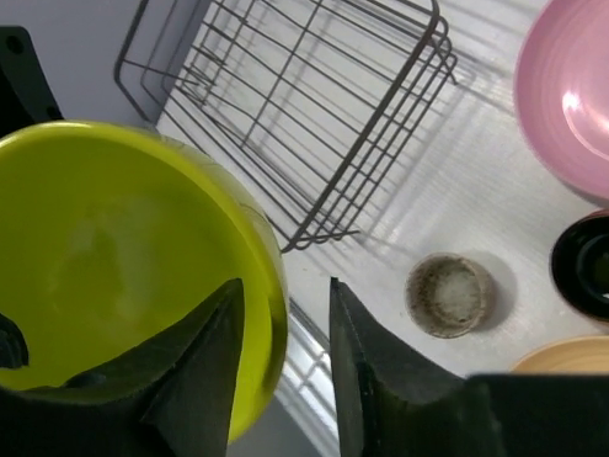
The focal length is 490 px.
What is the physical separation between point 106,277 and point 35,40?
0.583m

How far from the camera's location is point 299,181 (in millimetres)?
574

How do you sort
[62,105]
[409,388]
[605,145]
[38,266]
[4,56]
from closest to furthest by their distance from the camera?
[409,388], [38,266], [4,56], [605,145], [62,105]

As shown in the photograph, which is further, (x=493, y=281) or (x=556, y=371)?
(x=493, y=281)

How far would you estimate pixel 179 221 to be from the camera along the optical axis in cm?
16.6

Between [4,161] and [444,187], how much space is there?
390 millimetres

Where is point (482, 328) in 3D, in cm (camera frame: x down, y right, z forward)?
(8.8, 15.7, 42.5)

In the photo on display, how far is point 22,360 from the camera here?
0.148 metres

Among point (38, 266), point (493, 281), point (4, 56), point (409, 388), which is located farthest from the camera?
point (493, 281)

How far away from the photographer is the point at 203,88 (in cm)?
70.1

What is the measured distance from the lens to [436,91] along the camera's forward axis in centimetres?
46.4

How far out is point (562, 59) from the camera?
0.393 m

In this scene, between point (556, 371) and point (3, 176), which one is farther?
point (556, 371)

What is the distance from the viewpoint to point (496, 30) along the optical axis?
438 mm

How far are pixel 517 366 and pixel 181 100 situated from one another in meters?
0.588

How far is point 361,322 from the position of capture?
106mm

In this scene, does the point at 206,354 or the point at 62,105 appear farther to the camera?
the point at 62,105

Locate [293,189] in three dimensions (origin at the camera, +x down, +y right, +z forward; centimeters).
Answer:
(-4.7, -1.3, 57.8)

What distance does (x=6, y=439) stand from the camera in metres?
0.035

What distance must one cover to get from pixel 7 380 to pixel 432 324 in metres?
0.345

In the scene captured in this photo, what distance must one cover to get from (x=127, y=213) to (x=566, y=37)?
1.257 feet

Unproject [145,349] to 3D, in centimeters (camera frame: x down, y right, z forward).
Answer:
(2.3, -3.0, 9.0)

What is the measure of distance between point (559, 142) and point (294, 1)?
37.0 cm
